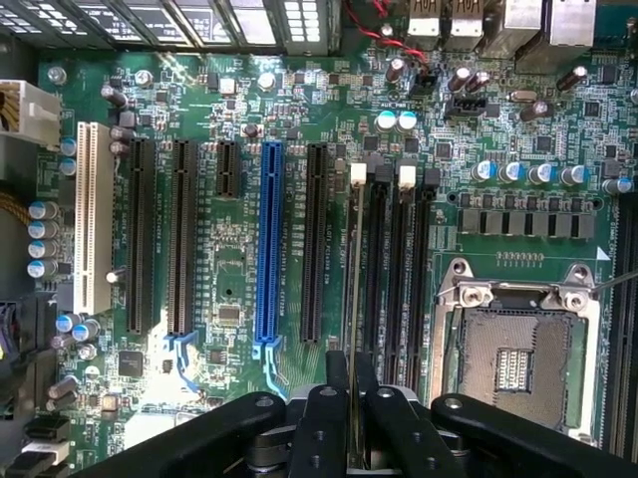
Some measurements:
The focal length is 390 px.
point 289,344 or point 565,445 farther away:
point 289,344
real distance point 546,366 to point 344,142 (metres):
0.141
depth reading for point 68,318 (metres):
0.181
